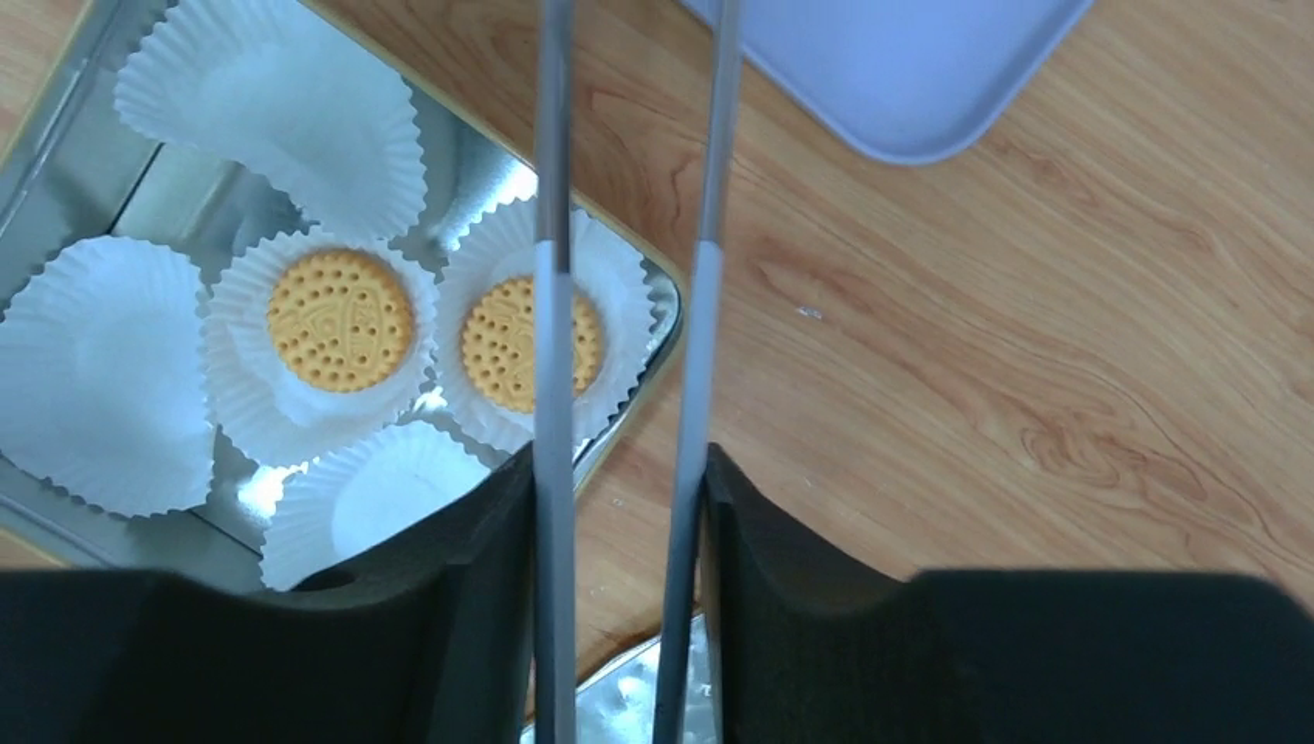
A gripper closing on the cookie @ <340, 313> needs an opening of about 0.05 meters.
